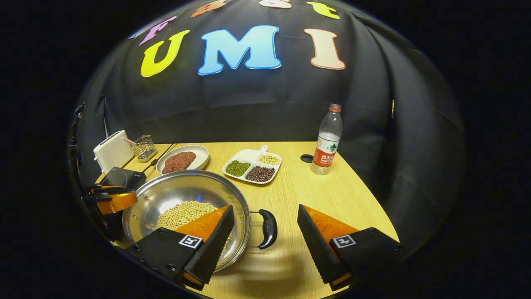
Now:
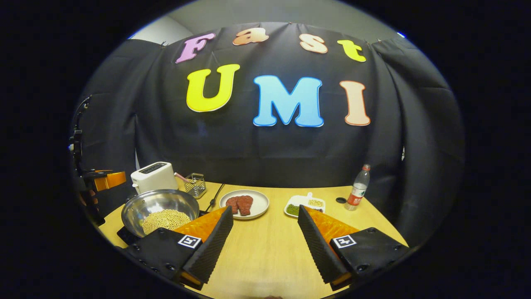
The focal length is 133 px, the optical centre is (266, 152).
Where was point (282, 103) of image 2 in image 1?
[229, 50]
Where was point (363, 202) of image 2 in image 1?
[337, 162]
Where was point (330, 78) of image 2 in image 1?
[291, 26]
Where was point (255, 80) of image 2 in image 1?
[203, 37]
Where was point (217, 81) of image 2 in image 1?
[167, 47]
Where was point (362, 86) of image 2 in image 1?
[334, 35]
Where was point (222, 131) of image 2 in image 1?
[171, 89]
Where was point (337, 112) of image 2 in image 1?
[300, 55]
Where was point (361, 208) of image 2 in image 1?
[334, 171]
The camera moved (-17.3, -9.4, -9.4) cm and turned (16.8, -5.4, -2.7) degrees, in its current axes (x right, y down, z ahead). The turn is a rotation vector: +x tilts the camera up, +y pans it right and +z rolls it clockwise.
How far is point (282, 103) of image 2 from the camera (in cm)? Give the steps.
Match in image 1: (229, 50)
Lens distortion: too large to triangulate
Depth by eye ≈ 62.7 cm
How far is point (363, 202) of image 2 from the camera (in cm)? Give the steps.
Match in image 1: (337, 162)
Lens distortion: too large to triangulate
Depth by eye ≈ 47.2 cm
